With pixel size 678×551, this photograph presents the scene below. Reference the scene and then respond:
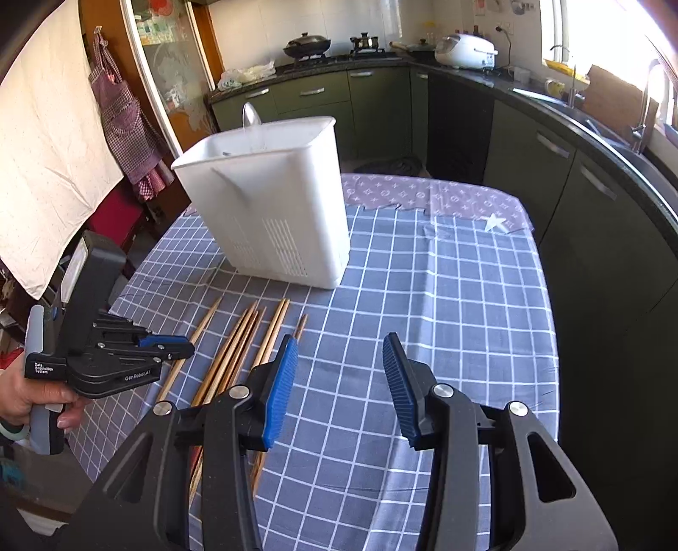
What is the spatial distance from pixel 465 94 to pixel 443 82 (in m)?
0.213

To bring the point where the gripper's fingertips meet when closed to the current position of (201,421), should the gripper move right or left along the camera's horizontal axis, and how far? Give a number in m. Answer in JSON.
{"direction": "left", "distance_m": 0.043}

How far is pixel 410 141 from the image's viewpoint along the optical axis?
64.81 inches

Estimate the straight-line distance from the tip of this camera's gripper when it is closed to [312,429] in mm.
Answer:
106

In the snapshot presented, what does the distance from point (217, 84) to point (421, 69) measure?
137.4cm

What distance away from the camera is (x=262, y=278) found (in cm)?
29.8

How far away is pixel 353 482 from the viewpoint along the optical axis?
15.6 cm

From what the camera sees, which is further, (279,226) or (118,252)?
(279,226)

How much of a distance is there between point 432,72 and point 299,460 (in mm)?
1519

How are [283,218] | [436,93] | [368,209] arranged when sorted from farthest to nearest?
[436,93]
[368,209]
[283,218]

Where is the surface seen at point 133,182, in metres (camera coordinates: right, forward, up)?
(-0.985, 0.918, 0.470)

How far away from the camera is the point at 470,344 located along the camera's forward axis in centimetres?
21.0

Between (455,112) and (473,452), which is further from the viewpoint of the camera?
(455,112)

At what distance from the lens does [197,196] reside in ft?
0.677

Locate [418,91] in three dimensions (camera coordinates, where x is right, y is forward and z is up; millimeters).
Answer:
(495, 1216, 1131)

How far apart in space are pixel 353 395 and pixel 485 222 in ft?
0.895

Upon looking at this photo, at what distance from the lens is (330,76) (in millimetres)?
1228

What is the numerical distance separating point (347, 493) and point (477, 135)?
45.89 inches

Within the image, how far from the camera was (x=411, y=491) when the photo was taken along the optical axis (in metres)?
0.143

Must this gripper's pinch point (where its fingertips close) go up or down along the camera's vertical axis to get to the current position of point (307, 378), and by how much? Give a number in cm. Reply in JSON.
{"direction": "down", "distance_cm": 5.0}

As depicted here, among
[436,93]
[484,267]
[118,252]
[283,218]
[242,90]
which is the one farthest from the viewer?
[242,90]

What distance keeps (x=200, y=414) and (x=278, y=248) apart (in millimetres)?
183

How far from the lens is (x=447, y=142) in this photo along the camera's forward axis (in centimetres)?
113.0

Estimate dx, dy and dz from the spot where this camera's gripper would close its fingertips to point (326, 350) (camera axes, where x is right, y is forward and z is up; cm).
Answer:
(-1.0, 10.2, -2.7)

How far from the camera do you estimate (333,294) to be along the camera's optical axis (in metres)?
0.269

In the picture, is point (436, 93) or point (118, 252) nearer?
point (118, 252)

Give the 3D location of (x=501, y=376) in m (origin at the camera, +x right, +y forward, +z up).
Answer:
(0.146, 0.186, -0.085)
